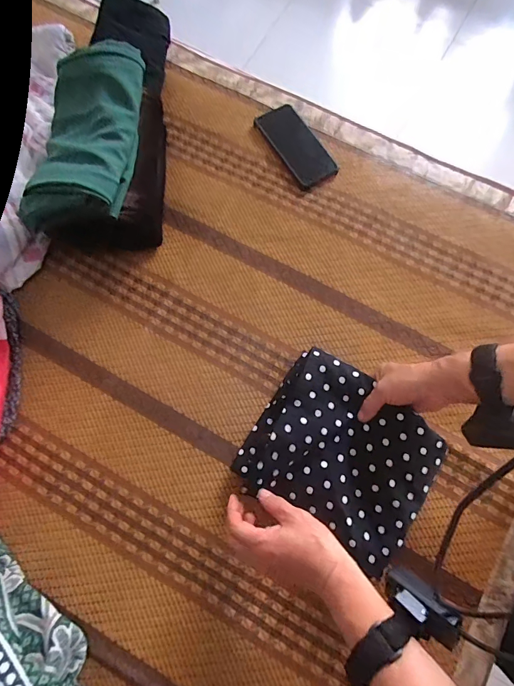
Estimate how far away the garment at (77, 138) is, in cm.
52.2
